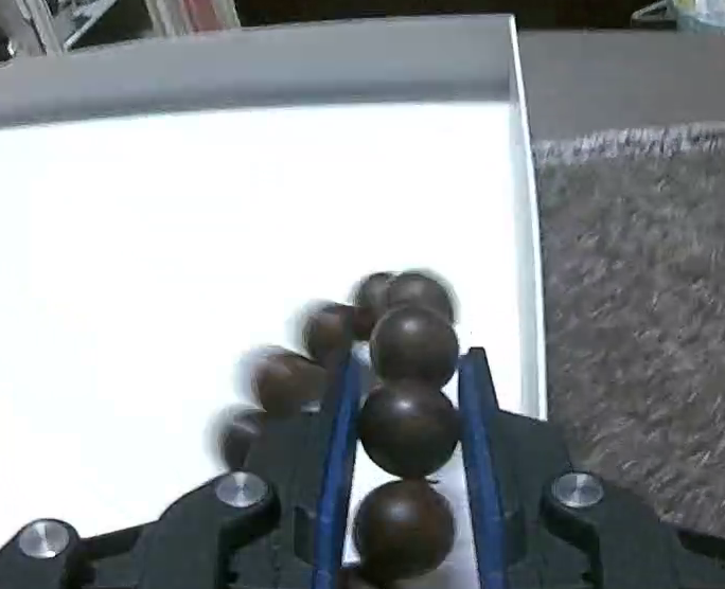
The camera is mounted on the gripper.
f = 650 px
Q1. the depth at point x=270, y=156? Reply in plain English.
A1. Estimated at 265 millimeters.

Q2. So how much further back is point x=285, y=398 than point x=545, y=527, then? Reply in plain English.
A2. It's 59 millimeters farther away.

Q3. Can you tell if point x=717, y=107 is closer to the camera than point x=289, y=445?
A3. no

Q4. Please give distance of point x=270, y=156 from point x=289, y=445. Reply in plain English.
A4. 190 millimeters or so.

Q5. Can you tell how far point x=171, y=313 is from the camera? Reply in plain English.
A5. 218 millimeters from the camera.

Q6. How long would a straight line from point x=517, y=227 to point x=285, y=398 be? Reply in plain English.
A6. I get 117 millimeters.

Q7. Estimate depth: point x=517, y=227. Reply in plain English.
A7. 218 millimeters, roughly.

